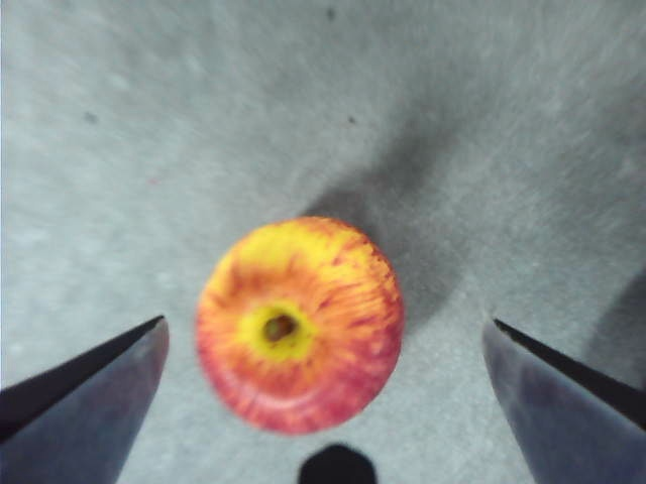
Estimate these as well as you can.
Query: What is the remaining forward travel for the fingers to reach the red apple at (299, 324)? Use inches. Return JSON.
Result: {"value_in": 0.3}
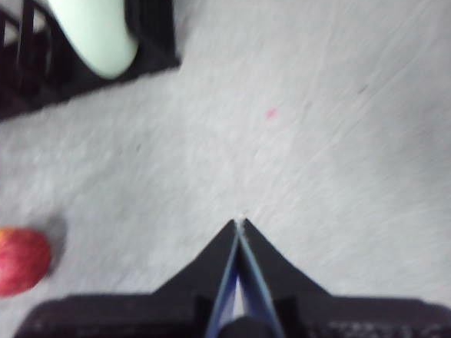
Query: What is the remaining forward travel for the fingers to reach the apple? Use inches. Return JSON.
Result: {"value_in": 7.0}
